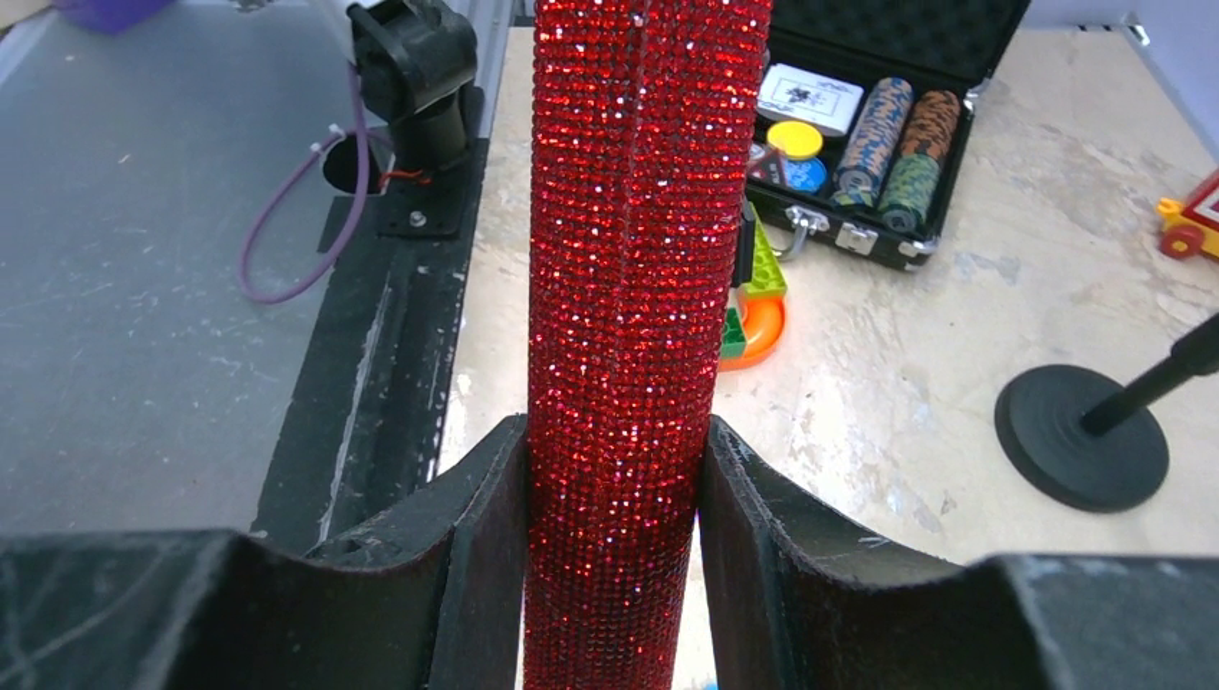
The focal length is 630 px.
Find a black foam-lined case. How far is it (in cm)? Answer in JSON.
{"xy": [929, 42], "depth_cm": 58.6}
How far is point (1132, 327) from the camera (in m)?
0.49
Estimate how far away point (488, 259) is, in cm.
52.6
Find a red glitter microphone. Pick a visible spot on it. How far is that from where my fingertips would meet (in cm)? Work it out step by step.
Where the fingertips would meet: at (613, 464), depth ~ 14.8 cm
Red glitter microphone: at (646, 63), depth ~ 8.8 cm
Ahead = object depth - fingertip depth = 8.8 - 14.8 = -6.0 cm
Right of the fingertips ~ 0.5 cm
Down from the fingertips ~ -6.7 cm
Distance = sqrt(ahead**2 + right**2 + down**2) = sqrt((-6.0)**2 + 0.5**2 + (-6.7)**2) = 9.0 cm
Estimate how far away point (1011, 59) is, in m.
0.68
